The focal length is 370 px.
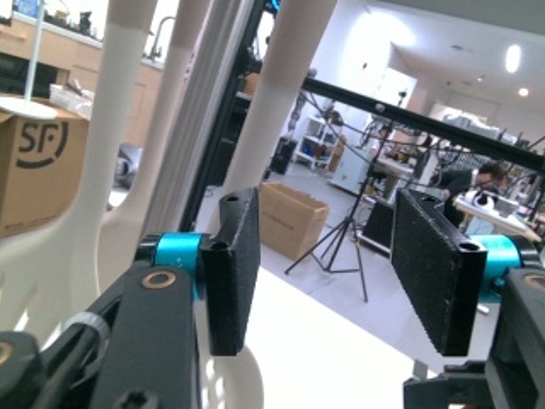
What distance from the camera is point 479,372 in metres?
0.26

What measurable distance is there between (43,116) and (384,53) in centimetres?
417.7

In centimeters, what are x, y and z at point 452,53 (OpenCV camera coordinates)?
(225.8, -189.2, 449.2)

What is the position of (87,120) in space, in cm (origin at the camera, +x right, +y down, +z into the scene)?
(-81.4, -37.3, 167.7)

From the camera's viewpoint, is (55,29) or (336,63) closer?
(55,29)

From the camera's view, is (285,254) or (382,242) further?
(382,242)

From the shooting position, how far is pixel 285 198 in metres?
2.26

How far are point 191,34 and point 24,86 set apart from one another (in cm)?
262.0

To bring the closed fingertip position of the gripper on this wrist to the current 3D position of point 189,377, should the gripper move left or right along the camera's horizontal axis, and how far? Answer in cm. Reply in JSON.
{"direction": "left", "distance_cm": 2.7}

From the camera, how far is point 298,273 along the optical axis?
2.22 m

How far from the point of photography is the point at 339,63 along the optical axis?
4706mm

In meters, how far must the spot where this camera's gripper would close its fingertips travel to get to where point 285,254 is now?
2.25

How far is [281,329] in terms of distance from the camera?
48.4cm

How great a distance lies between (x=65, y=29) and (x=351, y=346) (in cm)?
273.0

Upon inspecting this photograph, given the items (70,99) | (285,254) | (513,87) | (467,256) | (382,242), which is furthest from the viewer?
(513,87)

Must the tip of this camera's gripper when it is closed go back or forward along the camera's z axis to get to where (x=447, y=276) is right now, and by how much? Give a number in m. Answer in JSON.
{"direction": "back", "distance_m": 0.037}

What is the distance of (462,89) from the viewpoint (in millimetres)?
4538

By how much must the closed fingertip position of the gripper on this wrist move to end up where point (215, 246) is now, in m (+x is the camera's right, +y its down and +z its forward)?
(-0.028, 0.002, -0.033)

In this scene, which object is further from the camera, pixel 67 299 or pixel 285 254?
pixel 285 254

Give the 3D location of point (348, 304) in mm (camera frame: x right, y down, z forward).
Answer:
(433, 567, 2080)

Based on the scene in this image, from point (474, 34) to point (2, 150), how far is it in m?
4.92

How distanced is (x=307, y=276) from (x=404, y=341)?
646 millimetres

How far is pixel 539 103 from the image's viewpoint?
4283mm

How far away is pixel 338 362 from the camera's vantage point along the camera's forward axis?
17.97 inches

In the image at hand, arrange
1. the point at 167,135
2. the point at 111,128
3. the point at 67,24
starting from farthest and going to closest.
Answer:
the point at 67,24 > the point at 167,135 > the point at 111,128

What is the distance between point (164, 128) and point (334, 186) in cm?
456.5

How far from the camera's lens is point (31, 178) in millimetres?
1544
